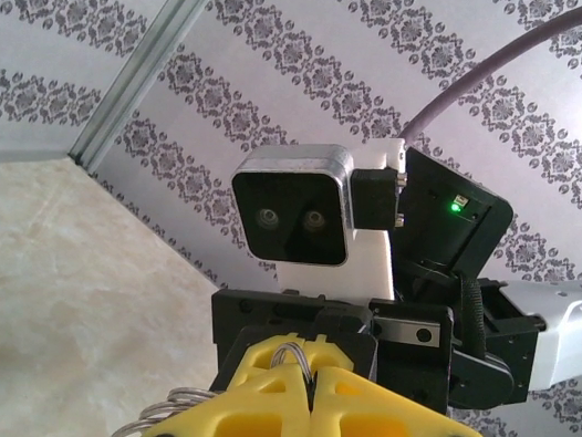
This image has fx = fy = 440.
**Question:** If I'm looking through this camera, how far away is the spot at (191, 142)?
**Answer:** about 28.9 inches

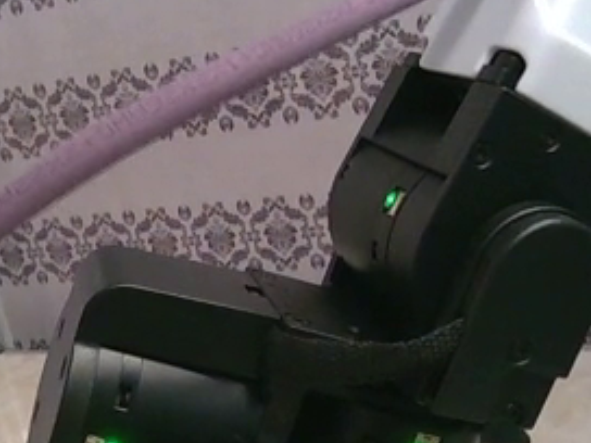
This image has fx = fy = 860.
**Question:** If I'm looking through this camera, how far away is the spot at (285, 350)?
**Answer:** about 8.5 inches

